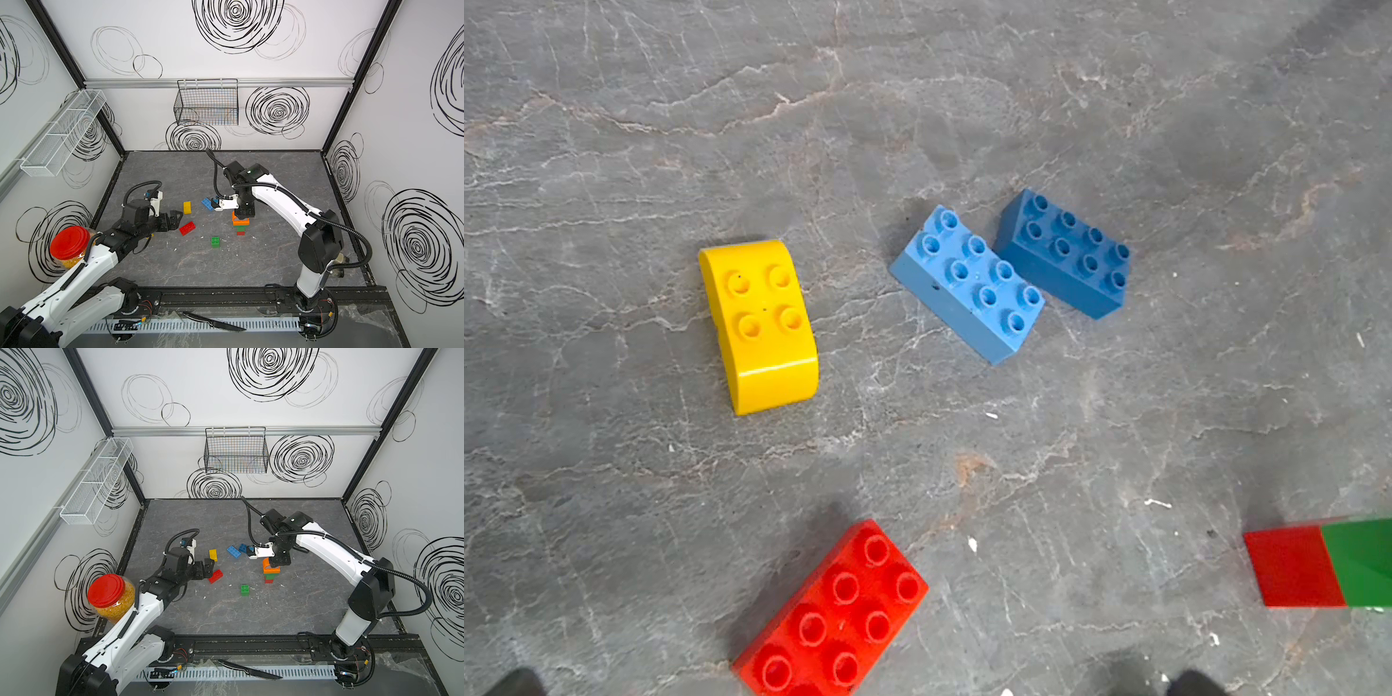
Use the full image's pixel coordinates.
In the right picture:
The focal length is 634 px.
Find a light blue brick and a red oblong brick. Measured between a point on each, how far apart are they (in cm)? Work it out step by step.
Light blue brick: at (969, 284), depth: about 27.5 cm
Red oblong brick: at (832, 633), depth: about 20.8 cm
Difference in the image plane: about 12.6 cm
Depth difference = 27.5 - 20.8 = 6.7 cm
Straight-line distance = sqrt(difference in the image plane^2 + depth difference^2) = sqrt(12.6^2 + 6.7^2) = 14.3 cm
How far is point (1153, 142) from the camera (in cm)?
38.0
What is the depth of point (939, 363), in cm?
27.8
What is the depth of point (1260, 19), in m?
0.47
